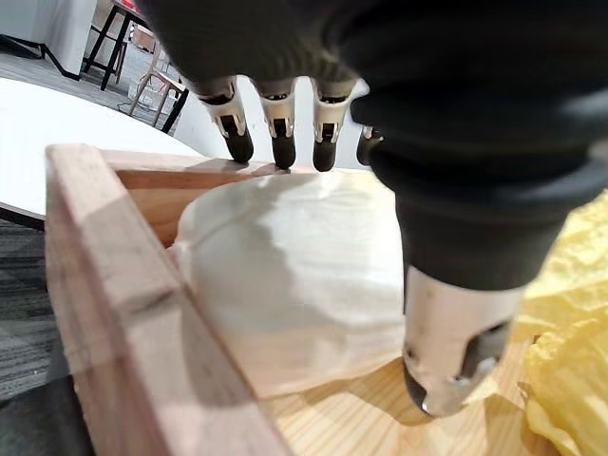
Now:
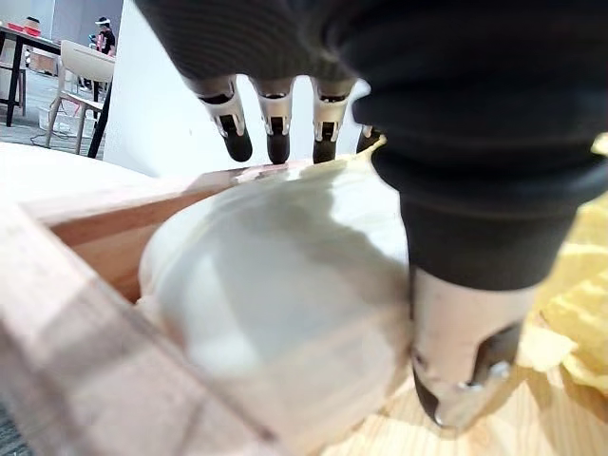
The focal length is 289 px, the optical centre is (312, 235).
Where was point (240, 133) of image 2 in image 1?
on the gripper
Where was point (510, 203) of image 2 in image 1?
on the gripper
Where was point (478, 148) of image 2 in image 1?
on the gripper
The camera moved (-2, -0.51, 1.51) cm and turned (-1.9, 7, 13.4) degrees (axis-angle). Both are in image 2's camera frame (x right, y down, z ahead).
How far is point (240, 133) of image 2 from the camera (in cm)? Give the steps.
Match in image 1: it moves with the camera, so can't triangulate
Depth by eye ≈ 16.4 cm
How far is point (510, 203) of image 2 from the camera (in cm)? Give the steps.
Match in image 1: it moves with the camera, so can't triangulate
Depth by eye ≈ 5.0 cm
